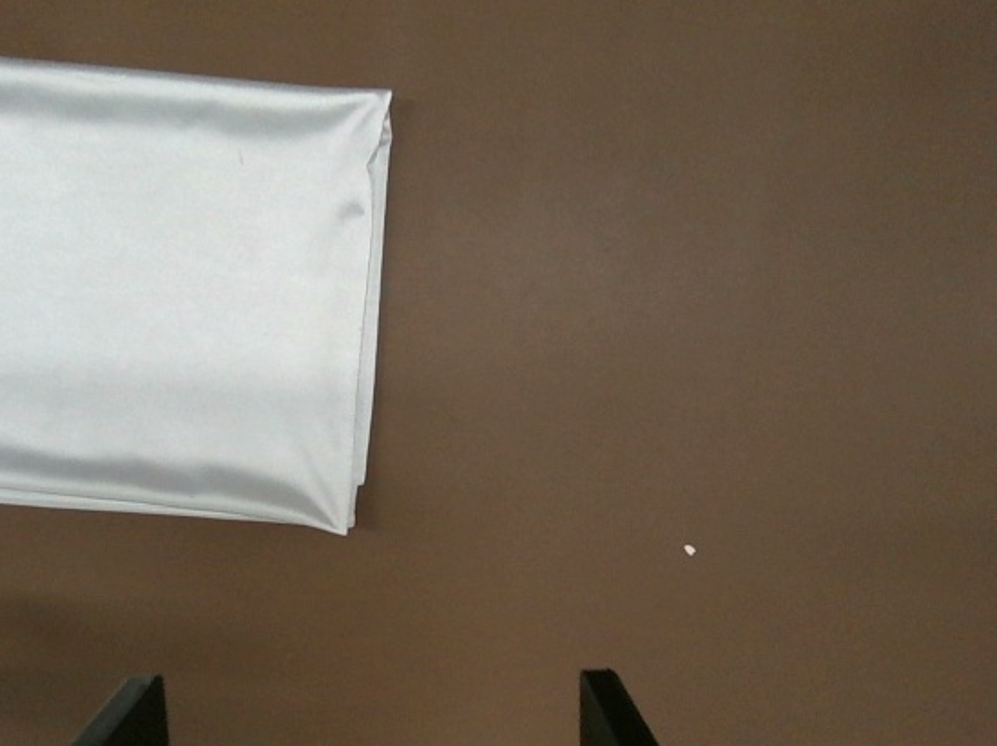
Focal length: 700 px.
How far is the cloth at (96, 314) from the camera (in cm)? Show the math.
Real size: about 34.5 cm
Edge pixels: (81, 507), (117, 70)
Size in the image = sqrt((117 - 81)^2 + (507 - 70)^2) = 438 px
Depth = focal length * real size / size in the image = 700 * 34.5 / 438 = 55.1 cm
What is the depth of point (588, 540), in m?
0.591
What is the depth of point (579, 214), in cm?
55.3
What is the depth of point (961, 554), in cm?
59.4
